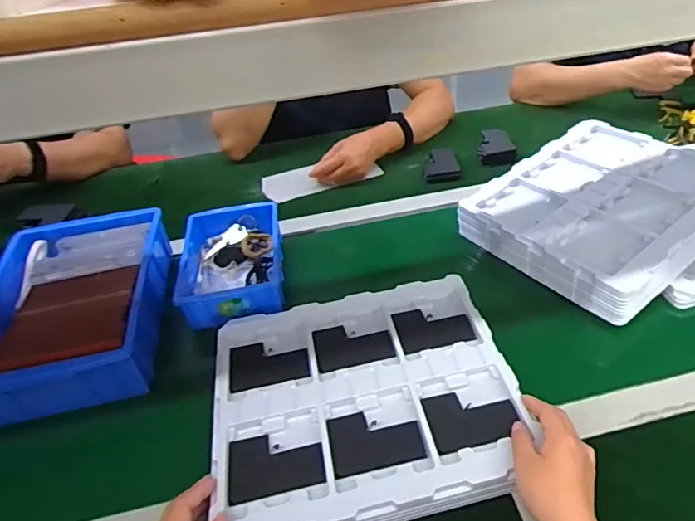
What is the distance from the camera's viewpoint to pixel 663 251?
0.589 meters

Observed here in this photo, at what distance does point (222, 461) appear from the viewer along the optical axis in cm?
50.0

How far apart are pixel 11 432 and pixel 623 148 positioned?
3.022ft

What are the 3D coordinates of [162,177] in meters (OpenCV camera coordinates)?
(-0.373, -0.170, 1.056)

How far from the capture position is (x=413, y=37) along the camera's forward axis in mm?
273

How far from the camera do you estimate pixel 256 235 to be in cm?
78.2

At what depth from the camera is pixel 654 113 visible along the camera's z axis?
1.024m

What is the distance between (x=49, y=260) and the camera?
2.314 ft

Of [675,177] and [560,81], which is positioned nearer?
[675,177]

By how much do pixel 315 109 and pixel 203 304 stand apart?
1.955 feet

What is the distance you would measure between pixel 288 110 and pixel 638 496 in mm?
898

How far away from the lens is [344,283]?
0.689 m

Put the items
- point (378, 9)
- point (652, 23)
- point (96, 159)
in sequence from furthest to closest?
point (96, 159), point (652, 23), point (378, 9)

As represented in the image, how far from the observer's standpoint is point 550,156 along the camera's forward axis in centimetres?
80.7

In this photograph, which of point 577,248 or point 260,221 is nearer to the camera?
point 577,248

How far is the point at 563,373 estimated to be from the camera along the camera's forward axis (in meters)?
0.620

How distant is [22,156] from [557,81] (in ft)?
3.515

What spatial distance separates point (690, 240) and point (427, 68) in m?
0.513

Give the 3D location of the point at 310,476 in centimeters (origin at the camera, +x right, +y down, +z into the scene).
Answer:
(-3.4, 20.5, 48.4)

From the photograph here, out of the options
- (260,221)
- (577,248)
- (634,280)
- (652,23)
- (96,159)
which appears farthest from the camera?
(96,159)

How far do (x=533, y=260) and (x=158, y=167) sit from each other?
770 mm

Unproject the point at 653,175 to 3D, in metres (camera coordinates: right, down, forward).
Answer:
(0.450, -0.125, 0.710)

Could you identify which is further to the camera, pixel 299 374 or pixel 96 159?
pixel 96 159
